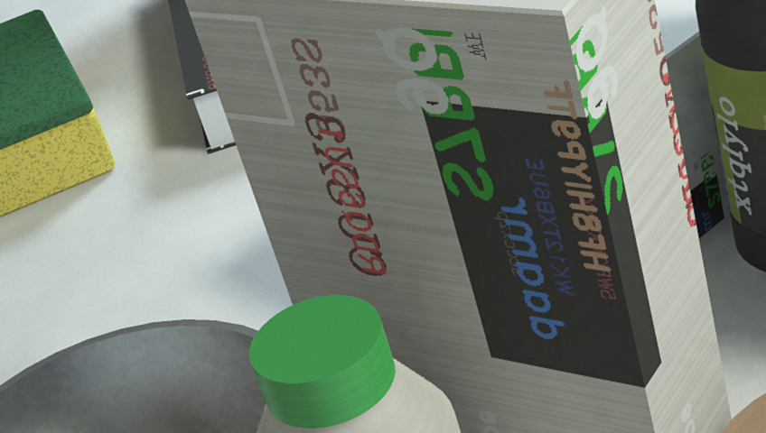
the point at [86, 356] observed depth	50 cm
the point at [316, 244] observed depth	43 cm
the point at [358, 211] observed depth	41 cm
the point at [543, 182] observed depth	37 cm
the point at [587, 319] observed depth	39 cm
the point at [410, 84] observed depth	38 cm
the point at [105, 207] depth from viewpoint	65 cm
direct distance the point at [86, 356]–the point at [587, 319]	18 cm
